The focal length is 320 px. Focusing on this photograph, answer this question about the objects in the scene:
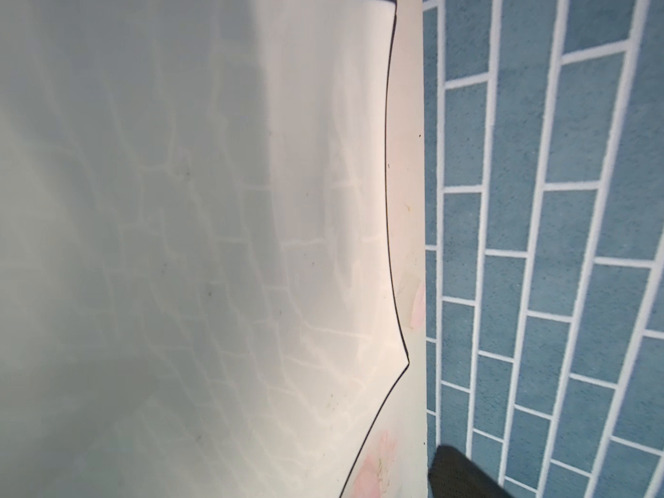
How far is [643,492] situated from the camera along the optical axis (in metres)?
0.389

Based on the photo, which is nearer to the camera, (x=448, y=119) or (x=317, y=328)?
(x=317, y=328)

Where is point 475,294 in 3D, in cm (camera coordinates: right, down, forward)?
(15.7, 5.1, 39.8)

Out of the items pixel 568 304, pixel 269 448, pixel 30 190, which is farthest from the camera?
pixel 568 304

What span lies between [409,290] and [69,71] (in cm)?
31.7

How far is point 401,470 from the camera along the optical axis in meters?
0.387

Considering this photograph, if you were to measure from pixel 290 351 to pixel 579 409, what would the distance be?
1.217 ft

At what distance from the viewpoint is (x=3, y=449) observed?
0.068 metres

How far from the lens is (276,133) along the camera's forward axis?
0.155 meters

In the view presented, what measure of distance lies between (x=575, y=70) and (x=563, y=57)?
0.013m

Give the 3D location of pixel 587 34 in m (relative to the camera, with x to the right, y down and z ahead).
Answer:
(0.179, -0.143, 0.286)

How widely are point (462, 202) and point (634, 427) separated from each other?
0.879 feet

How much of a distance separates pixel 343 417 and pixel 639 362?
0.291 metres

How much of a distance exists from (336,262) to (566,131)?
230 mm

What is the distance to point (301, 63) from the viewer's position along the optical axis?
16.8cm

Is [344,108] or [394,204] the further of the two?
[394,204]

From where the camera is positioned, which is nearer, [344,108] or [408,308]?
[344,108]

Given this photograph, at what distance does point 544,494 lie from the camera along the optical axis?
449 millimetres

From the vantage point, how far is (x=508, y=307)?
0.386m

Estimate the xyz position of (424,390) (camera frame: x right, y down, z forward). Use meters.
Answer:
(0.116, 0.175, 0.437)

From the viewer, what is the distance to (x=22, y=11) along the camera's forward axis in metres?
0.072

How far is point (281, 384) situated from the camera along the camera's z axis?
0.172 meters

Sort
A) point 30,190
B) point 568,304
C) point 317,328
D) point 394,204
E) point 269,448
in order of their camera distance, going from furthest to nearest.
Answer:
1. point 568,304
2. point 394,204
3. point 317,328
4. point 269,448
5. point 30,190
